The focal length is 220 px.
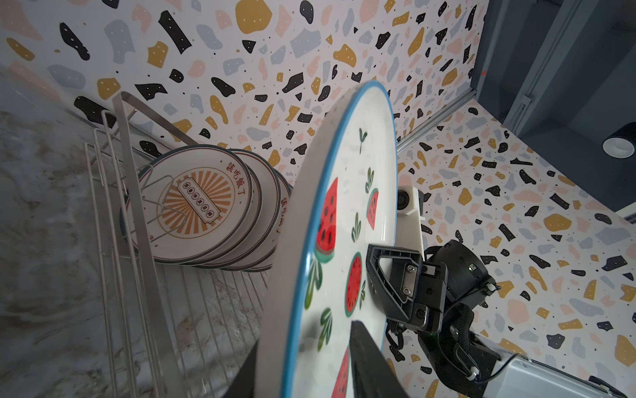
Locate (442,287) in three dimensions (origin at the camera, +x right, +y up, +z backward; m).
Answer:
(0.126, -0.073, -0.217)

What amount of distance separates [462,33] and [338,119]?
89.2 centimetres

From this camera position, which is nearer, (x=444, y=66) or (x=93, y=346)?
(x=93, y=346)

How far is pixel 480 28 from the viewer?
0.708 m

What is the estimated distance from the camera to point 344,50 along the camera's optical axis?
21.21 inches

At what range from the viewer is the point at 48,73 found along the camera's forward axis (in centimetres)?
33.5

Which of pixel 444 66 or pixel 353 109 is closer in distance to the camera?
pixel 353 109

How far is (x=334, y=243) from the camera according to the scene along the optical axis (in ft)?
0.364

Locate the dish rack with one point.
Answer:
(120,207)

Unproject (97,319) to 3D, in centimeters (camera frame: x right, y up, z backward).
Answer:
(-22.2, -10.7, -22.7)

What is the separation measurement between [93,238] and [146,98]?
0.273 meters

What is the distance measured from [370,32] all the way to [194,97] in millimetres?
433

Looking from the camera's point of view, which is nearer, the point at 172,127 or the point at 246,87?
the point at 172,127

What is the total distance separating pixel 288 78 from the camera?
0.522 metres

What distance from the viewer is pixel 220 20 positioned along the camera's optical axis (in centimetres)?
38.9

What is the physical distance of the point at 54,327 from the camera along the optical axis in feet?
0.643

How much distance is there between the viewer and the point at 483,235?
0.718 meters

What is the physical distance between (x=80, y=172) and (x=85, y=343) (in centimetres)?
21.6
